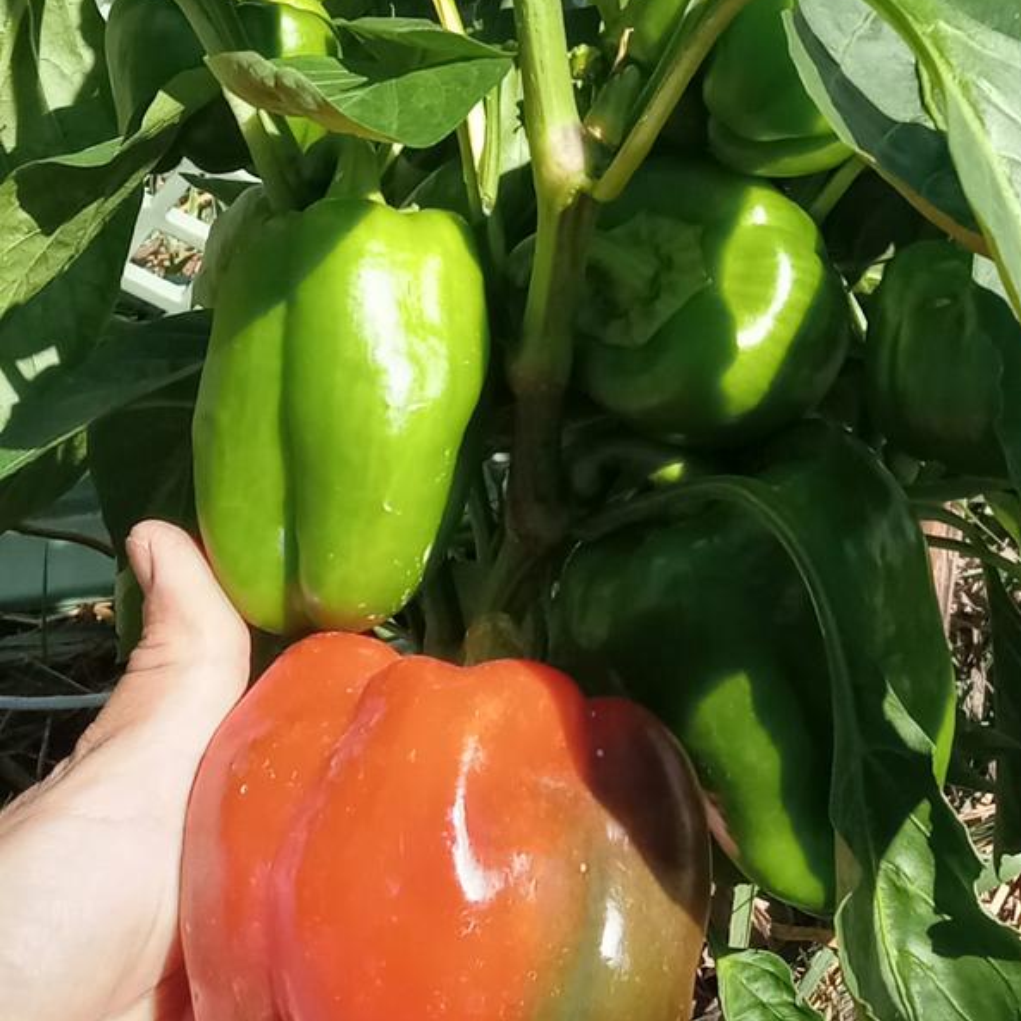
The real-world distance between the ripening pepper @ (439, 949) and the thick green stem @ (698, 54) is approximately 17.5 centimetres.
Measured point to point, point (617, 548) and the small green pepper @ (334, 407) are 7.0 centimetres apart.
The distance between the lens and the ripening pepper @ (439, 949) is 49.0 centimetres.
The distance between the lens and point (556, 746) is 50.5 centimetres.
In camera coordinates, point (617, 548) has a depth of 53.4 centimetres.
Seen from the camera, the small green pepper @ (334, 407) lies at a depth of 50.0 centimetres.
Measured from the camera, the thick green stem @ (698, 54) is 46.7 centimetres away.
